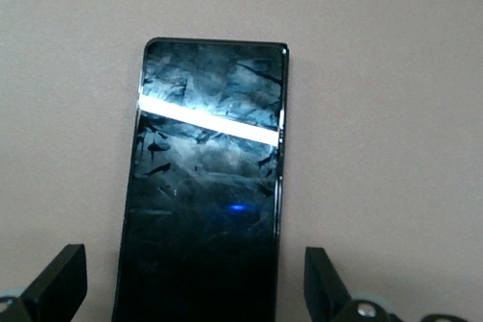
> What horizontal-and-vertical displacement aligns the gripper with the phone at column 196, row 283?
0.1 cm to the left and 1.1 cm down.
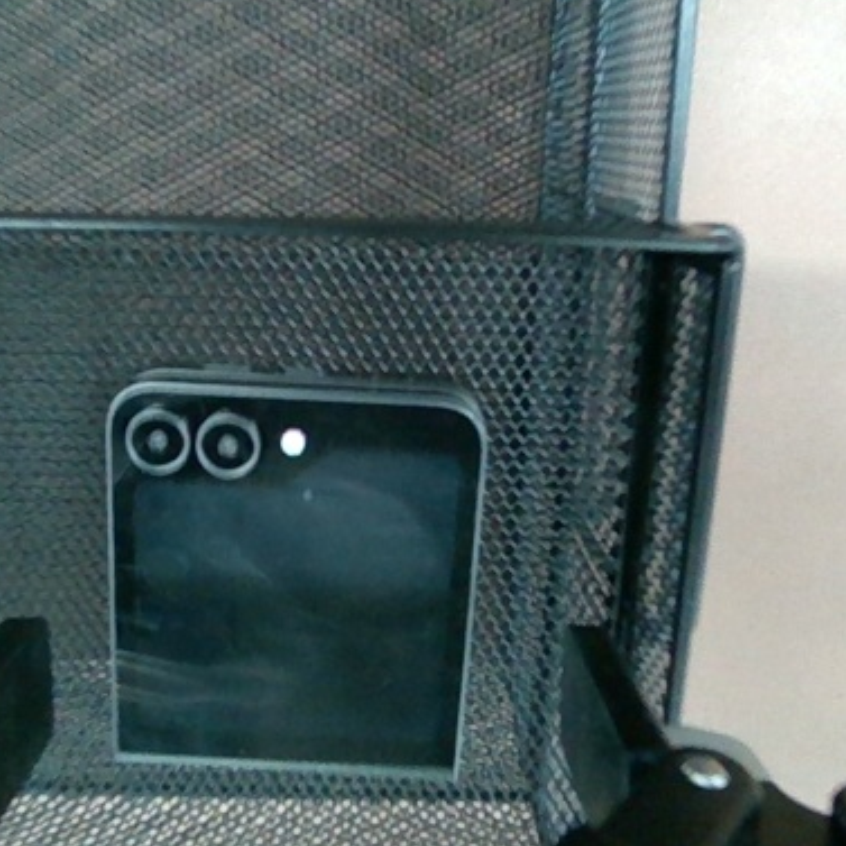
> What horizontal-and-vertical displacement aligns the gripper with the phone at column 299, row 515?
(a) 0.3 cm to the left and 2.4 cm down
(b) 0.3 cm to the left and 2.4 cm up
(b) 0.3 cm to the left and 2.4 cm up
